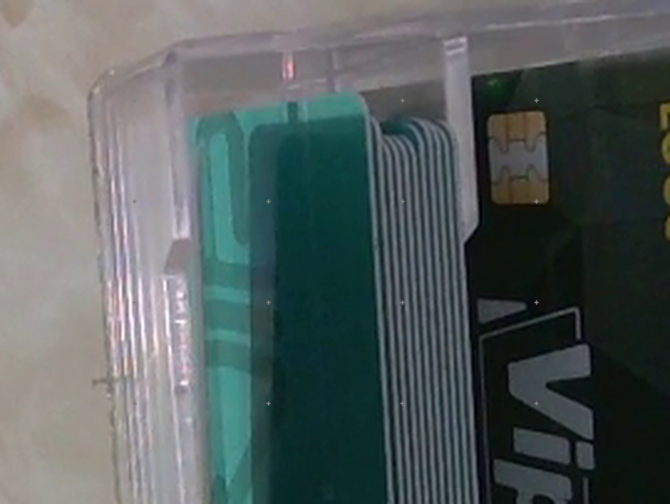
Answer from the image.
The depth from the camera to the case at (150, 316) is 0.159 meters.
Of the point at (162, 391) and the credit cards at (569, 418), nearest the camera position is the credit cards at (569, 418).
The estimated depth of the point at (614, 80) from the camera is 0.110 meters.
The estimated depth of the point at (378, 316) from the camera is 0.111 meters.
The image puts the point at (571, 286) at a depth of 0.117 meters.
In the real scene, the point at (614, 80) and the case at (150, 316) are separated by 0.083 meters, point to point.
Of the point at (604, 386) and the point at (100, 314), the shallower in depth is the point at (604, 386).
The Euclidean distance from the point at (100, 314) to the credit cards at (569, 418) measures 0.079 meters.
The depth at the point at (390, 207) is 0.111 meters.
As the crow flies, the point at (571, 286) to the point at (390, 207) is 0.023 meters.
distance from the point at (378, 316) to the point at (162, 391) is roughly 0.060 meters
